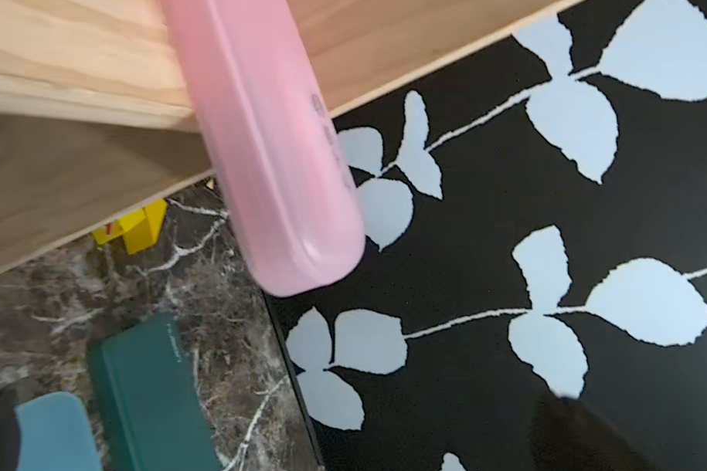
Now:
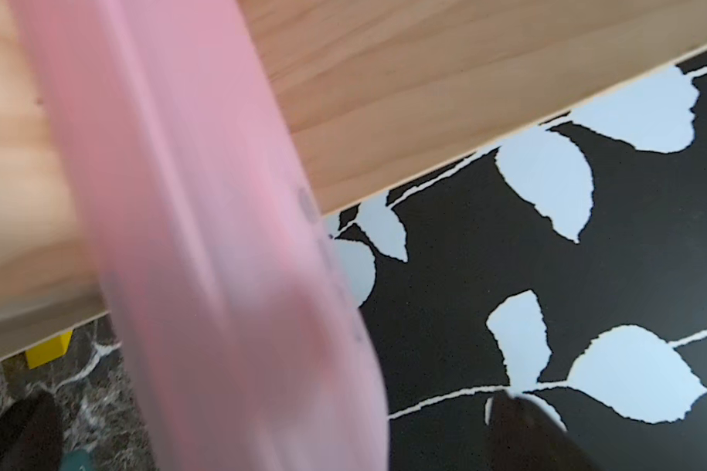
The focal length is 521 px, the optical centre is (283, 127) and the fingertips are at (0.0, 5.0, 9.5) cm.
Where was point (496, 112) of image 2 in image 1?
[444, 39]
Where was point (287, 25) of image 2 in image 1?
out of view
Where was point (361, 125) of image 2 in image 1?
[355, 50]
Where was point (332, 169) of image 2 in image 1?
[336, 81]
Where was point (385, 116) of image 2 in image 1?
[371, 44]
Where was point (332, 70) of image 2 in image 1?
[338, 13]
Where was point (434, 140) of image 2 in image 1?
[403, 59]
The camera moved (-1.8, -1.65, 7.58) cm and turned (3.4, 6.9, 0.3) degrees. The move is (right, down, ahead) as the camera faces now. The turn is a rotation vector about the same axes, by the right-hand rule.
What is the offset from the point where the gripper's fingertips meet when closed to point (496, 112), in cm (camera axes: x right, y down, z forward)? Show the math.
Same point in image 1: (444, 39)
Lens distortion: small
Corrected for the turn = (444, 39) rotated by (-3.4, -6.9, -0.3) degrees = (376, 72)
Disparity in x = 376 − 496 = -120 px
Pixels from centre = 376 − 283 = 93 px
Depth = (focal length × move right − pixels from centre × move ahead) ÷ disparity = (521 × (-1.8) − 93 × 7.58) ÷ (-120) = (-937.8 − 704.94) ÷ (-120) = -1642.74 ÷ (-120) = 13.7 cm
Right of the camera = (x − centre x) × depth ÷ focal length = (496 − 283) × 13.7 ÷ 521 = 5.6 cm
Down from the camera = (y − centre y) × depth ÷ focal length = (112 − 127) × 13.7 ÷ 521 = -0.4 cm
From the fingertips = (right, down, depth) − fingertips = (5.6, -0.4, 13.7) − (0.0, 5.0, 9.5) = (5.6, -5.4, 4.2) cm
Between the fingers? no
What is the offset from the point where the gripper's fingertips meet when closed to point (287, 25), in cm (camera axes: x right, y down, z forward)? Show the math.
Same point in image 1: out of view, so can't triangulate
Depth by eye ≈ 15.8 cm
Right of the camera ≈ 0.1 cm
Down from the camera ≈ -2.9 cm
From the fingertips = (right, down, depth) − fingertips = (0.1, -2.9, 15.8) − (0.0, 5.0, 9.5) = (0.1, -7.9, 6.3) cm
Between the fingers? no
